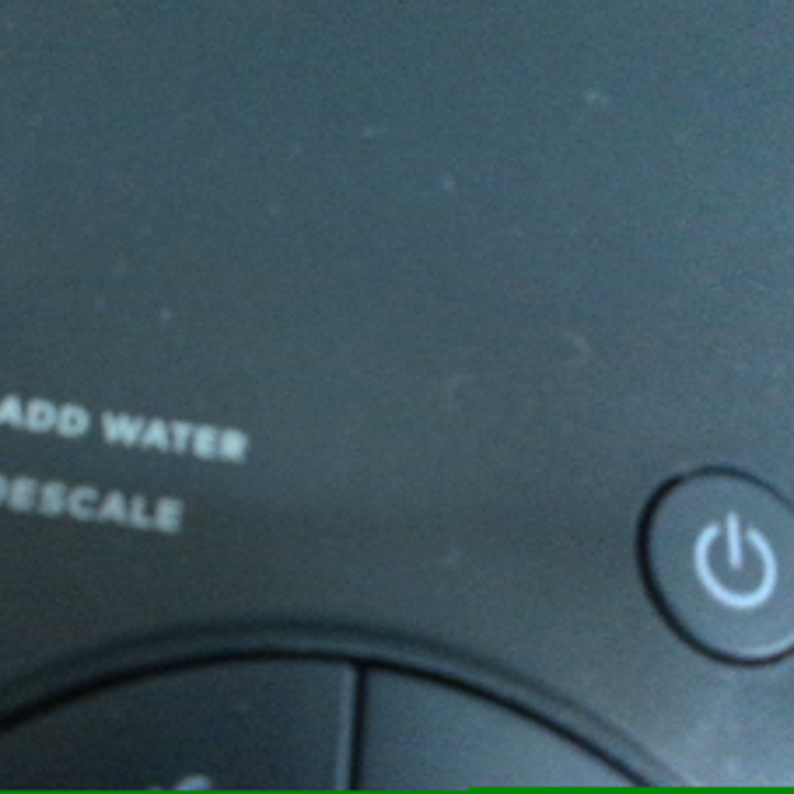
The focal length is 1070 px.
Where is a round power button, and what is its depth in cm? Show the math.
Position in the image: (732, 564)
Opposite edges: (732, 477), (732, 659)
Span in the image = 659 − 477 = 182 px
Physical span ≈ 1.1 cm
Depth = focal length × physical span / span in the image = 1070 × 1.1 / 182 = 6.5 cm
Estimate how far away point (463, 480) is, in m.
0.066
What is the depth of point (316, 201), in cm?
7.2
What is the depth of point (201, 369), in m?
0.065
